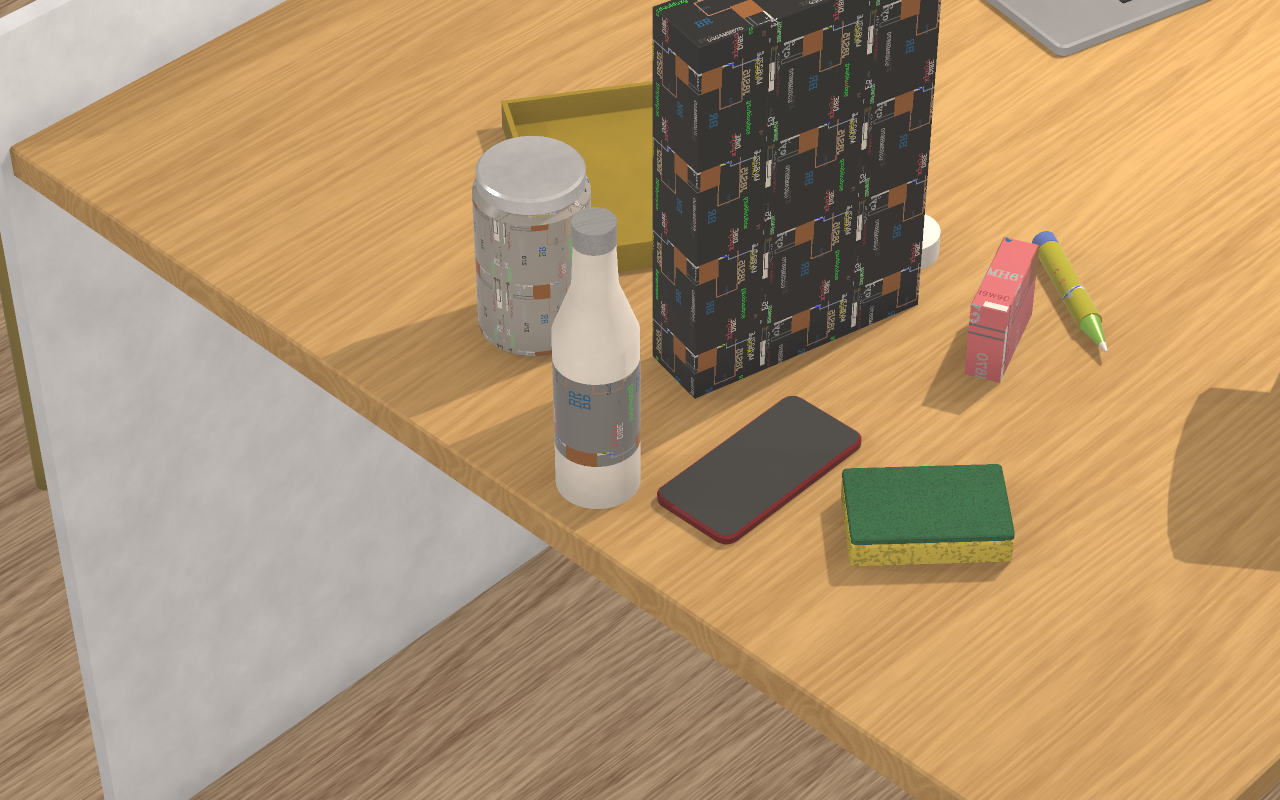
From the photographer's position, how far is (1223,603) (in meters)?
2.004

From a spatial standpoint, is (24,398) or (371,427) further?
(24,398)

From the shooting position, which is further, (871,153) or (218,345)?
(218,345)

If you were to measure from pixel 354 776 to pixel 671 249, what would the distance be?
1.085 m

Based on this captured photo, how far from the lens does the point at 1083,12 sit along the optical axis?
2.515 metres

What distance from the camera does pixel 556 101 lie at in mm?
2404

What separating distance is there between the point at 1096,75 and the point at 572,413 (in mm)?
674

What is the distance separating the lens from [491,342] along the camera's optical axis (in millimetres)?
2200

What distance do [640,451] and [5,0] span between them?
2.258 meters

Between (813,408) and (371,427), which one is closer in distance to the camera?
(813,408)

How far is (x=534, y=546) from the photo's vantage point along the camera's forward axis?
3251 millimetres

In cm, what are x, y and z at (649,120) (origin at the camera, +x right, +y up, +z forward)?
(0.8, 22.7, 241.5)

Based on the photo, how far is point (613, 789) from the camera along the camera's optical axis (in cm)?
300.7

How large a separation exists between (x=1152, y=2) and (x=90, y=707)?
1.190 metres

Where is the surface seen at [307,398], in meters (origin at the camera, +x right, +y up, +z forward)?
(-0.317, 0.001, 2.834)

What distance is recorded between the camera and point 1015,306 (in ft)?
7.072

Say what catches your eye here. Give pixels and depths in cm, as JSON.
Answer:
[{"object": "phone", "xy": [759, 469], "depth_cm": 209.3}, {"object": "jar", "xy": [525, 238], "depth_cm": 211.7}]

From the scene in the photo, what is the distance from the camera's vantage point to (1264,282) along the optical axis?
2.261 metres
